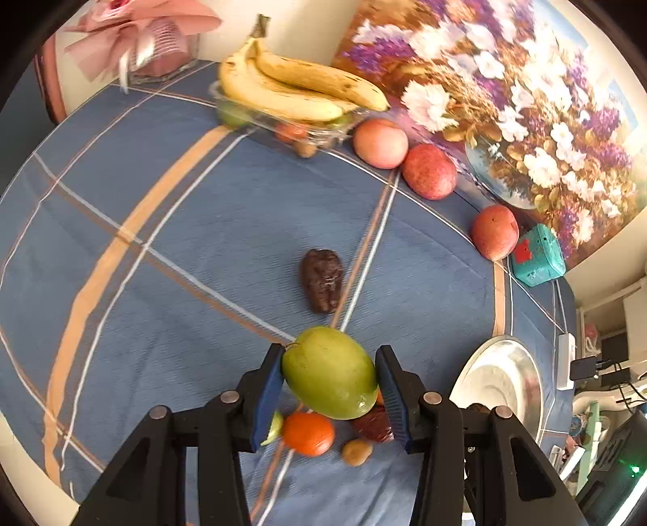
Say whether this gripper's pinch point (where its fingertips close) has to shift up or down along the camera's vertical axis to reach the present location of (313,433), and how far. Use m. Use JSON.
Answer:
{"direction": "down", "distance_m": 0.072}

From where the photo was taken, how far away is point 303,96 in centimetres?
21.8

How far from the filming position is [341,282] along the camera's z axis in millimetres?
217

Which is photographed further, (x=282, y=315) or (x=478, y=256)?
(x=478, y=256)

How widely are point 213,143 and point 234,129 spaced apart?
0.034m

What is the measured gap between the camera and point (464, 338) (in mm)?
252

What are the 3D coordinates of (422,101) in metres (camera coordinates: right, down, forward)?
(0.131, -0.251, 0.255)

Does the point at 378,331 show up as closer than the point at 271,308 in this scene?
No

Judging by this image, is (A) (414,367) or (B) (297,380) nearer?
(B) (297,380)

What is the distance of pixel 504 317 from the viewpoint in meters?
0.279

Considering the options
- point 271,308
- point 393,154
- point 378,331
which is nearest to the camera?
point 271,308

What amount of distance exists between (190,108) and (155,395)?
0.367 meters

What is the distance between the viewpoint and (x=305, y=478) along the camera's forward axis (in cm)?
16.3

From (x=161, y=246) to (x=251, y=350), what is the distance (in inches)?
5.02

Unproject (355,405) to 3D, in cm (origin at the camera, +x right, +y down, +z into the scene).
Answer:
(1.2, 5.3, 9.9)

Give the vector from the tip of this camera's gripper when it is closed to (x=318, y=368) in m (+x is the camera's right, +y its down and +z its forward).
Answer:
(-0.004, -0.001, -0.034)

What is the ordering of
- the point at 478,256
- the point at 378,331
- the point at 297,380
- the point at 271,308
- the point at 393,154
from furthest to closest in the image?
the point at 478,256
the point at 393,154
the point at 378,331
the point at 271,308
the point at 297,380

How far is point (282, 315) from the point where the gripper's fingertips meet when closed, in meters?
0.085

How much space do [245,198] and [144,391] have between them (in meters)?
0.203

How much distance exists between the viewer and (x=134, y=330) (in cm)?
16.1

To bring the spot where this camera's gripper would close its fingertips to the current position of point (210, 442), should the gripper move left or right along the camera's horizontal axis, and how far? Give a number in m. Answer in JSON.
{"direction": "left", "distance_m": 0.032}

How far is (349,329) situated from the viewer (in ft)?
0.721

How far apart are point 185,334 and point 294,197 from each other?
17.0 cm

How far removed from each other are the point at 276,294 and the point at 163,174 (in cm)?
18.9

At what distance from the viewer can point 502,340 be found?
0.768 ft

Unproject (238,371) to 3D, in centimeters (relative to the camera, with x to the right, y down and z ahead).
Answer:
(-7.1, 7.0, 18.1)

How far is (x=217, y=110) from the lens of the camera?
238 millimetres
